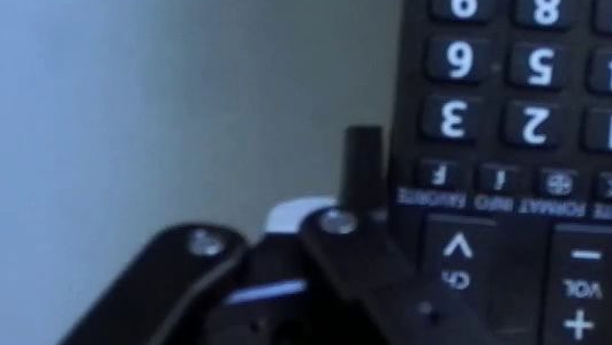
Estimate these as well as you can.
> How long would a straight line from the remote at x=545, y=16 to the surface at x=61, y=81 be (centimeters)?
32.2 cm
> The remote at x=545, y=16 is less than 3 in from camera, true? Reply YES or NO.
NO
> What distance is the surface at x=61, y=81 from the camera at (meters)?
0.422 m
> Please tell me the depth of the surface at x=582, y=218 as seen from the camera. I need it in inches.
5.9 in
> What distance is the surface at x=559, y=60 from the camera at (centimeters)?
14.5 cm
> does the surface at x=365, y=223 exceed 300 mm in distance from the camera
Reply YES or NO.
NO
